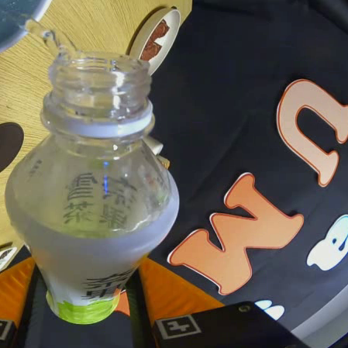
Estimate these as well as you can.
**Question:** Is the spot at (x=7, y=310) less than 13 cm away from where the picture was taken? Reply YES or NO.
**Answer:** YES

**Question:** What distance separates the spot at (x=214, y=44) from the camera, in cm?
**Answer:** ~74 cm

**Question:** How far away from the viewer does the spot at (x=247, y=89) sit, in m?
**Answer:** ~0.74 m

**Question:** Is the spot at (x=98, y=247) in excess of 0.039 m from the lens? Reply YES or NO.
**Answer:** YES

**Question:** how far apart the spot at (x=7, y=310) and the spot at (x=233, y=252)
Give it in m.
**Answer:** ~0.74 m

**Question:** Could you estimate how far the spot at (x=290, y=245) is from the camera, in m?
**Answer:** ~0.75 m

